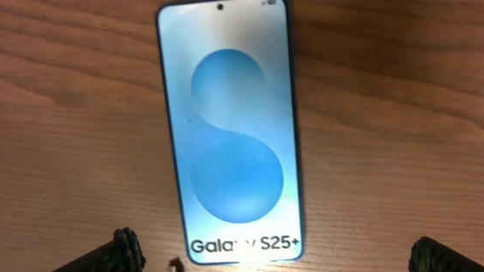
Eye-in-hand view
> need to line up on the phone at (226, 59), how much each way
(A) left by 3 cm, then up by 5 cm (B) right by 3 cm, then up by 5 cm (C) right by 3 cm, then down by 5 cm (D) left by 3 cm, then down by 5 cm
(A)
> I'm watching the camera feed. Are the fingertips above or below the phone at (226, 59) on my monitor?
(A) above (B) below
(B)
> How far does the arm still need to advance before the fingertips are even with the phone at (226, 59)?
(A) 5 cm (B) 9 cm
(B)
